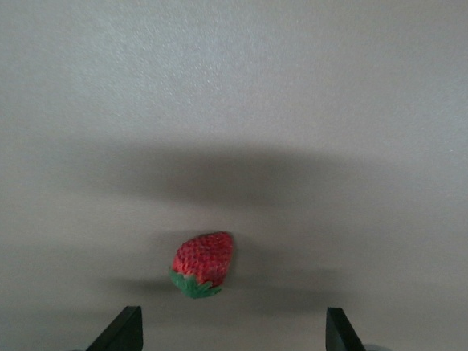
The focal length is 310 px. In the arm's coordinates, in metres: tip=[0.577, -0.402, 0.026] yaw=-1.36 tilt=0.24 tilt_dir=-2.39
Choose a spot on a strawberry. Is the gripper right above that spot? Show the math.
Strawberry: pixel (199, 268)
Spot straight below the gripper: (231, 282)
Offset right in the image ≈ -0.018 m
Offset up in the image ≈ 0.023 m
Image right, in the arm's axes = (cos(yaw), sin(yaw)) = (cos(-1.36), sin(-1.36)) = (0.209, -0.978)
Image up, in the arm's axes = (-sin(yaw), cos(yaw)) = (0.978, 0.209)
Move = offset right · image right + offset up · image up = -0.018 · (0.209, -0.978) + 0.023 · (0.978, 0.209) = (0.019, 0.022) m
New position = tip + move = (0.577, -0.402) + (0.019, 0.022) = (0.596, -0.380) m
Length of the move = √(0.019² + 0.022²) = 0.029 m
Lined up (within 0.02 m)? 0.029 ≥ 0.02, so no
